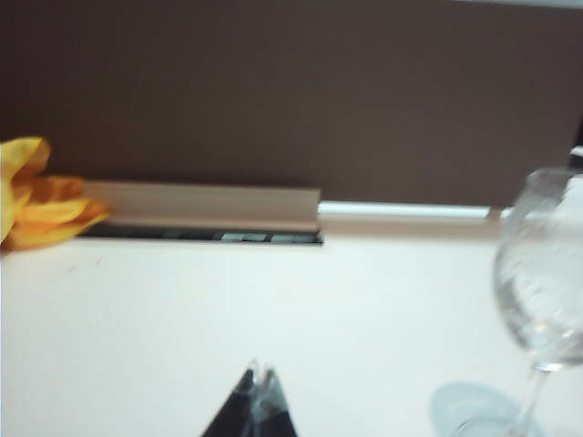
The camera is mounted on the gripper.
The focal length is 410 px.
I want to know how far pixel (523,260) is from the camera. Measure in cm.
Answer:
21.6
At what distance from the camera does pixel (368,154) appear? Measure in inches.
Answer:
26.1
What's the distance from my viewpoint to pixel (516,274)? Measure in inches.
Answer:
8.7
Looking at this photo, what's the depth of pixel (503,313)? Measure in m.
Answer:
0.237
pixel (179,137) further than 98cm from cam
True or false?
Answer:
false
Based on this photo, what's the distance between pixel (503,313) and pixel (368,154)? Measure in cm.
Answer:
45.5
